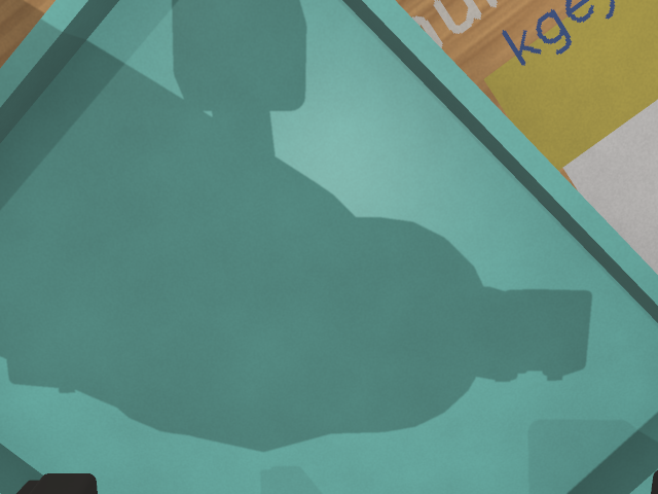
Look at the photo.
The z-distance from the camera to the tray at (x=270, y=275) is 6.5 inches.
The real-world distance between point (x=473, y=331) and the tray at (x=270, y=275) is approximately 2.5 inches.
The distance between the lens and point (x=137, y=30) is 5.9 inches.
